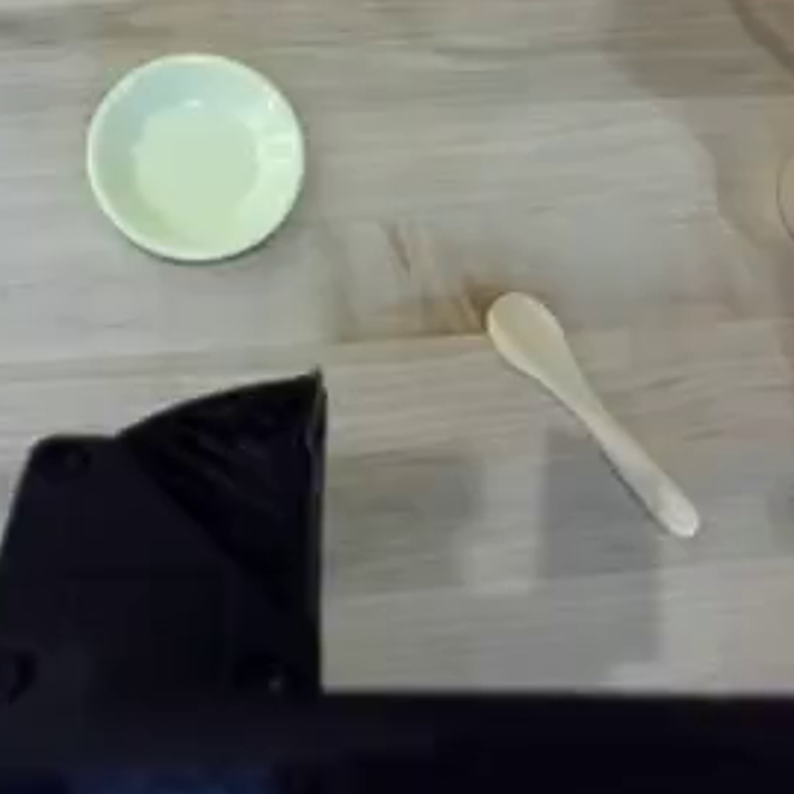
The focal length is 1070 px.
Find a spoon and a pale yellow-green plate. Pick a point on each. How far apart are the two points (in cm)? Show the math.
Spoon: pixel (526, 332), depth ≈ 40.4 cm
Pale yellow-green plate: pixel (199, 149), depth ≈ 40.5 cm
Gap across the image ≈ 14.1 cm
Depth gap = 40.5 - 40.4 = 0.1 cm
Total distance = √(gap across the image² + depth gap²) = √(14.1² + 0.1²) = 14.1 cm
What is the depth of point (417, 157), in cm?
41.8
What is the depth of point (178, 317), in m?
0.396
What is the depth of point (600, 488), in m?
0.400
